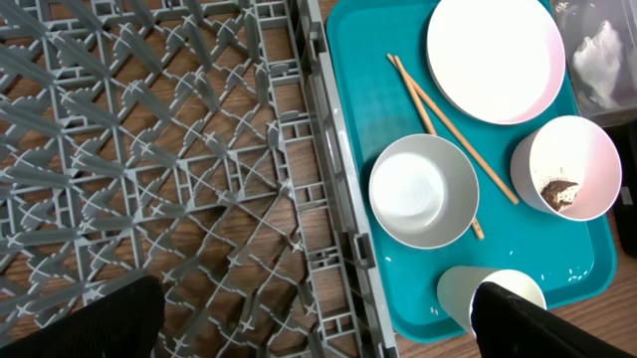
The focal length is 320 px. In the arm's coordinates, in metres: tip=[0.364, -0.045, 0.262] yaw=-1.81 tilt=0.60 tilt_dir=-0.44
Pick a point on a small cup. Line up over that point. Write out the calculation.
Small cup: at (567, 152)
Going straight down, the gripper lands at: (284, 241)
Offset right in the picture ≈ 0.345 m
Offset up in the picture ≈ 0.110 m
Picture right, in the arm's axes = (cos(yaw), sin(yaw)) = (cos(-1.81), sin(-1.81)) = (-0.237, -0.972)
Picture up, in the arm's axes = (-sin(yaw), cos(yaw)) = (0.972, -0.237)
Move = offset right · picture right + offset up · picture up = 0.345 · (-0.237, -0.972) + 0.110 · (0.972, -0.237) = (0.025, -0.361) m
Target = tip + move = (0.364, -0.045) + (0.025, -0.361) = (0.389, -0.406) m
Length of the move = √(0.025² + (-0.361)²) = 0.362 m
Lined up before the move (within 0.02 m)? 0.362 ≥ 0.02, so no
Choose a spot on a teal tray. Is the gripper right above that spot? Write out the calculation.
Teal tray: at (560, 250)
Going straight down, the gripper lands at: (284, 241)
Offset right in the picture ≈ 0.343 m
Offset up in the picture ≈ -0.010 m
Picture right, in the arm's axes = (cos(yaw), sin(yaw)) = (cos(-1.81), sin(-1.81)) = (-0.237, -0.972)
Picture up, in the arm's axes = (-sin(yaw), cos(yaw)) = (0.972, -0.237)
Move = offset right · picture right + offset up · picture up = 0.343 · (-0.237, -0.972) + (-0.010) · (0.972, -0.237) = (-0.091, -0.331) m
Target = tip + move = (0.364, -0.045) + (-0.091, -0.331) = (0.273, -0.376) m
Length of the move = √((-0.091)² + (-0.331)²) = 0.343 m
Lined up (within 0.02 m)? 0.343 ≥ 0.02, so no
